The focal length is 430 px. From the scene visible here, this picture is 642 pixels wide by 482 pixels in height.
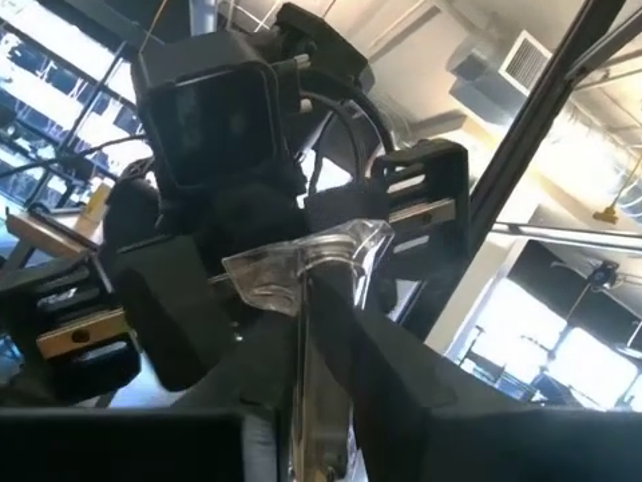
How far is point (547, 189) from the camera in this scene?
350.8 centimetres

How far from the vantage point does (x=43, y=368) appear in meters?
0.152

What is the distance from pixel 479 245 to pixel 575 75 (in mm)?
250

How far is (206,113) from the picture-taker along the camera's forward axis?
0.155 m

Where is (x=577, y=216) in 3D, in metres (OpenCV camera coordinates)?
(1.962, -0.190, 3.488)

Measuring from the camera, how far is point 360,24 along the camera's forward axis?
11.556 feet

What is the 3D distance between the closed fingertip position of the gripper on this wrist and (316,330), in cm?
1.4

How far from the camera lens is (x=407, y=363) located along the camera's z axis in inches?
2.85

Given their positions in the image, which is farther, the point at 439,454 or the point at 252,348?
the point at 252,348

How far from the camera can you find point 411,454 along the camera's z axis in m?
0.063

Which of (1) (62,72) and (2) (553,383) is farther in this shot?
(2) (553,383)

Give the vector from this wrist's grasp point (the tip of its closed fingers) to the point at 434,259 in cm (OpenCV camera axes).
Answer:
(4.8, -1.2, 8.5)

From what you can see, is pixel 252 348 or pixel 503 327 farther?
pixel 503 327

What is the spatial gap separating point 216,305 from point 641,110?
3290mm

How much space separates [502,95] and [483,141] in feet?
3.849

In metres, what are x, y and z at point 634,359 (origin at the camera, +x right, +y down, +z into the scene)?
(3.103, 1.178, 4.524)

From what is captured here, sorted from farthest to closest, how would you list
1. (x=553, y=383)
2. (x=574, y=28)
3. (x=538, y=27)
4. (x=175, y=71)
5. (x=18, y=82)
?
(x=553, y=383), (x=18, y=82), (x=538, y=27), (x=574, y=28), (x=175, y=71)

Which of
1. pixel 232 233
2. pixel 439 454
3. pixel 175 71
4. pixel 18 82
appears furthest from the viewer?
pixel 18 82

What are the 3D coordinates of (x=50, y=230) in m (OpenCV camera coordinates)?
(-1.097, -0.041, 1.660)

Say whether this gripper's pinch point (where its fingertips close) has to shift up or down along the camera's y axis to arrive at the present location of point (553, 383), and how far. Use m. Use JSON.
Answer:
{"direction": "down", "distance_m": 1.396}

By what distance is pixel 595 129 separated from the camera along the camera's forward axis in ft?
8.724

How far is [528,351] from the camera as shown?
453.0 centimetres

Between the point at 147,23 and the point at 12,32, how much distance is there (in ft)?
3.860

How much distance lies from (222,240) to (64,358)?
0.247 feet

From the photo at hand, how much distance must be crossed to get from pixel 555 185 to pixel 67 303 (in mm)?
3891

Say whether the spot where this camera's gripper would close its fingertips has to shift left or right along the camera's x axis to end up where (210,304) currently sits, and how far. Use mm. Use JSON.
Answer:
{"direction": "left", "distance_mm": 38}

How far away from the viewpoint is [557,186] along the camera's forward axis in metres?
3.519
